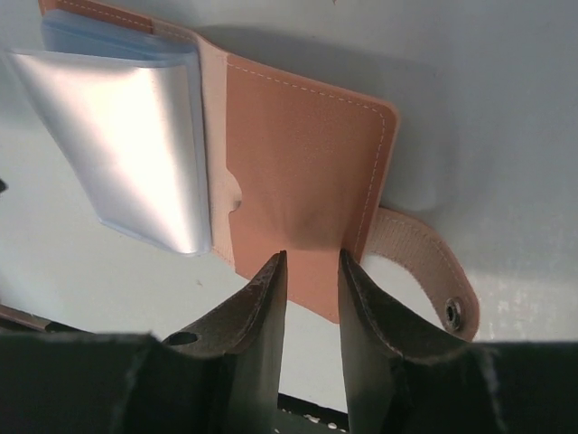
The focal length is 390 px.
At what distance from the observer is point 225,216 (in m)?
0.172

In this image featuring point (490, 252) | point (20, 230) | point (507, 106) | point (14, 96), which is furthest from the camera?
point (20, 230)

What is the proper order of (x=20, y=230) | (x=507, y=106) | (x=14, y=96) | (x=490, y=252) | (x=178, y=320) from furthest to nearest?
(x=20, y=230)
(x=178, y=320)
(x=14, y=96)
(x=490, y=252)
(x=507, y=106)

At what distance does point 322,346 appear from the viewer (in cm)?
20.2

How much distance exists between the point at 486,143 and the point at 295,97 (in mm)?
59

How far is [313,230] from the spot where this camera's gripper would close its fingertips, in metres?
0.012

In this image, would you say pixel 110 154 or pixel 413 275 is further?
pixel 110 154

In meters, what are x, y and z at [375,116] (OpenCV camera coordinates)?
(0.025, -0.029, 0.112)

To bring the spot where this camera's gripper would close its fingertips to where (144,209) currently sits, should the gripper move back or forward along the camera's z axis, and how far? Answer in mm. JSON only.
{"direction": "forward", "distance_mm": 28}

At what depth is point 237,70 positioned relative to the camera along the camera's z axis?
0.424 ft

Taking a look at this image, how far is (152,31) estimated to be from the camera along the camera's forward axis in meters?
0.143

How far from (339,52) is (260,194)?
6.0 centimetres

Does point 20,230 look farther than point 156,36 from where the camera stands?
Yes

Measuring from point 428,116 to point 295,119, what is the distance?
0.041 metres

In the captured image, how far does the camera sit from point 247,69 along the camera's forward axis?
127 mm

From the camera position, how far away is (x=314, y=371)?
0.713ft

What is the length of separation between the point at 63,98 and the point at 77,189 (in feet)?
0.364

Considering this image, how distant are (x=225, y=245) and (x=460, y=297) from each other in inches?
4.22

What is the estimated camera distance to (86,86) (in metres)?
0.140

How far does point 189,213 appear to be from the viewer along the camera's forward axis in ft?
0.566

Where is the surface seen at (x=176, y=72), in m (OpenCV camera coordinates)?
(-0.037, -0.048, 0.133)

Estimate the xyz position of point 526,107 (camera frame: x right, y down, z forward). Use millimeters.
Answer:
(63, -29, 99)

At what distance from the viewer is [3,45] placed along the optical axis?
0.204 meters

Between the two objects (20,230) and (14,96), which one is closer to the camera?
(14,96)

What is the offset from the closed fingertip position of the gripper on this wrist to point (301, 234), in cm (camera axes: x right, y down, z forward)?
(-0.4, -1.0, 0.3)

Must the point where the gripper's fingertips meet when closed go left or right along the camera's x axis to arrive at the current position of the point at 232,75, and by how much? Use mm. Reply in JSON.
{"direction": "left", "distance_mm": 28}

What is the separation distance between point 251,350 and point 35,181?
26.1 cm
